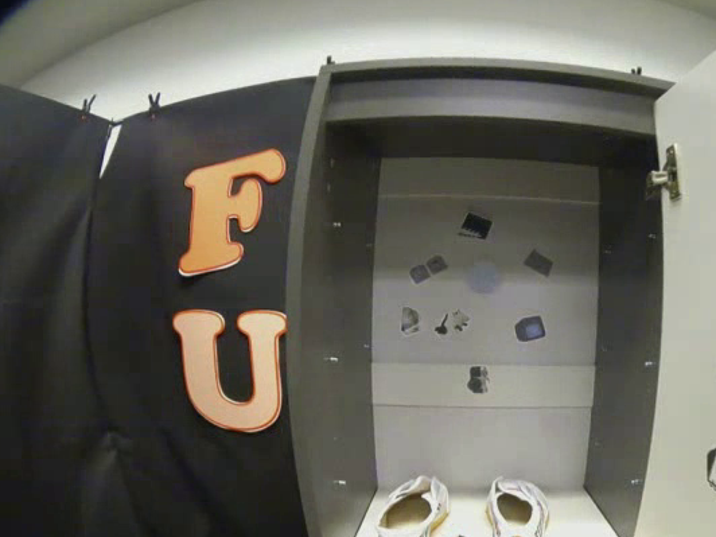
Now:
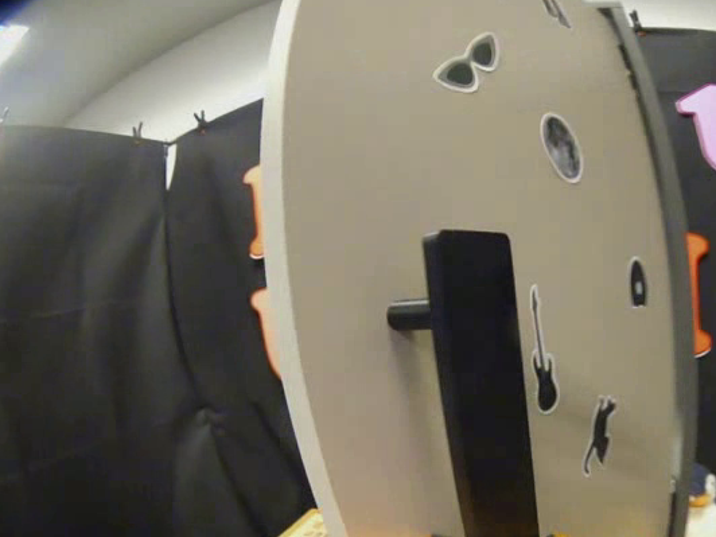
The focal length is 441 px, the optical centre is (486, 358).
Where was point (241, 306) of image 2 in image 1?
[161, 323]
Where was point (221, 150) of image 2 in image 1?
[166, 139]
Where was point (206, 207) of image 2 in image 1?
[137, 203]
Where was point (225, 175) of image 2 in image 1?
[165, 169]
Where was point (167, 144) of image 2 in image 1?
[112, 125]
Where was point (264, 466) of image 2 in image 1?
[174, 498]
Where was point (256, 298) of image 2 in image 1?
[182, 317]
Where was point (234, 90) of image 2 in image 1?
[197, 76]
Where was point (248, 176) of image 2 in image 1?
[195, 175]
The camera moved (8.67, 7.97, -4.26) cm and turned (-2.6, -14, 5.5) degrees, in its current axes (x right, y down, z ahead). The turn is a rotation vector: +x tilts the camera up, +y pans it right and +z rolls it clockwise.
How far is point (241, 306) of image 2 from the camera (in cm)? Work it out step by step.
Match in image 1: (161, 323)
Lens distortion: too large to triangulate
Estimated depth: about 95.9 cm
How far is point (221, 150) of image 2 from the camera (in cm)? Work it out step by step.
Match in image 1: (166, 139)
Lens distortion: too large to triangulate
Estimated depth: about 89.0 cm
